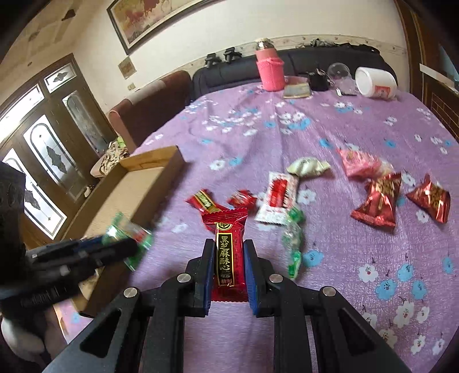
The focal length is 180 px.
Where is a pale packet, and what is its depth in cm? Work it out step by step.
Location: (307, 166)
Opposite edges: (307, 156), (309, 178)
Size in pixels = √((309 − 307)² + (178 − 156)²) = 22 px
Real size ≈ 2.6 cm
Distance = focal length × real size ÷ size in pixels = 180 × 2.6 ÷ 22 = 21.3 cm
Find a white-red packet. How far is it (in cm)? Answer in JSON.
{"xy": [276, 197], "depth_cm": 18.8}
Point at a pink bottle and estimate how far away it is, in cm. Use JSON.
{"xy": [269, 68], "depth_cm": 42.0}
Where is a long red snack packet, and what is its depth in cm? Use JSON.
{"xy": [226, 249], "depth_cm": 11.3}
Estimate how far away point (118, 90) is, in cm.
203.7
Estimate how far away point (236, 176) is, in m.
0.25
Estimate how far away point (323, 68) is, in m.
0.92
